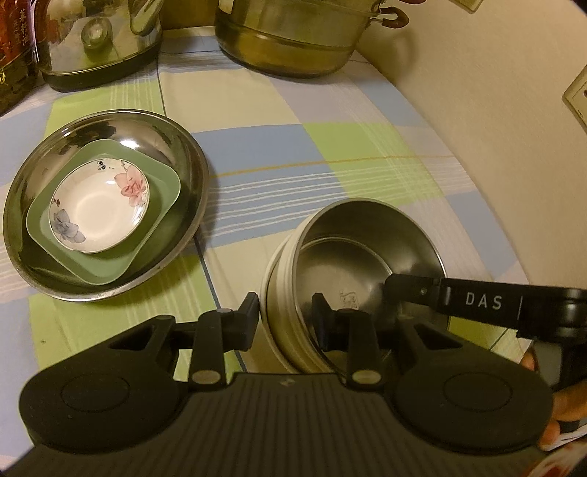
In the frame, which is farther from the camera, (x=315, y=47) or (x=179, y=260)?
(x=315, y=47)

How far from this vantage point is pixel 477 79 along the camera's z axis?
1.128ft

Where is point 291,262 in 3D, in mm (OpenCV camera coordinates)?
(2, 14, 134)

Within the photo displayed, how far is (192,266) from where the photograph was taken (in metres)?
0.226

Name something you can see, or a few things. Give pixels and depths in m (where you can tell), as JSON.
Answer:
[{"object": "green square plate", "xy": [110, 268], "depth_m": 0.197}, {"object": "flowered white saucer", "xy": [99, 206], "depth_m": 0.219}, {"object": "outlet", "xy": [576, 95]}, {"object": "red label", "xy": [15, 55]}, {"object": "wide steel dish", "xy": [194, 173], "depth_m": 0.244}, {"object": "large steamer pot", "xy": [294, 37], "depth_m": 0.324}]

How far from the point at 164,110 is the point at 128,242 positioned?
0.192 meters

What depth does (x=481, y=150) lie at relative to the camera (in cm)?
39.2

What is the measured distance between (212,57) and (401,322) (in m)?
0.477

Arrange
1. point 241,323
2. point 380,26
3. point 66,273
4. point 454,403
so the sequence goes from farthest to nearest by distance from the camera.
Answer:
point 380,26, point 66,273, point 241,323, point 454,403

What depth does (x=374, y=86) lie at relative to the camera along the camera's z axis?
475mm

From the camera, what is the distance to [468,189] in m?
0.401

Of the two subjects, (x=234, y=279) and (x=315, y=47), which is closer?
(x=234, y=279)

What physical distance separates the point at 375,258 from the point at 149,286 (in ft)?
0.604

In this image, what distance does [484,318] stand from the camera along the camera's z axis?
4.04 inches

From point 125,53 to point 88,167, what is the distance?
0.703ft

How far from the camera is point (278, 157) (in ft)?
1.011

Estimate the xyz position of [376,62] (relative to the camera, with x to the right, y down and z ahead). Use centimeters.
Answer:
(21.1, -40.5, 53.2)

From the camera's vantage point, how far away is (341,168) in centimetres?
32.7
